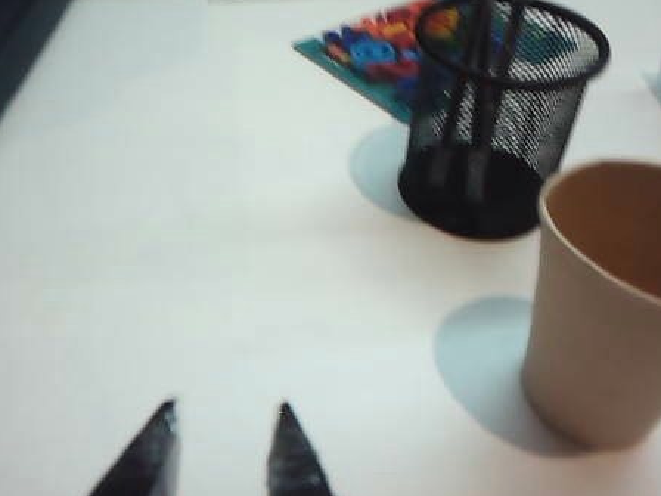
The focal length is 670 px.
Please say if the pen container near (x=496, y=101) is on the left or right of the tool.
right
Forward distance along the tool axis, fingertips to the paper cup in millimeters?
152 millimeters
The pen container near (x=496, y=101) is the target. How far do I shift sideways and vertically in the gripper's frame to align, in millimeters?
98 millimeters right / 42 millimeters down
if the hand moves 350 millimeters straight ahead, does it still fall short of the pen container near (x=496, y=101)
no
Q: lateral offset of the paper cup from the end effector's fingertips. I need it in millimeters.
148 millimeters right
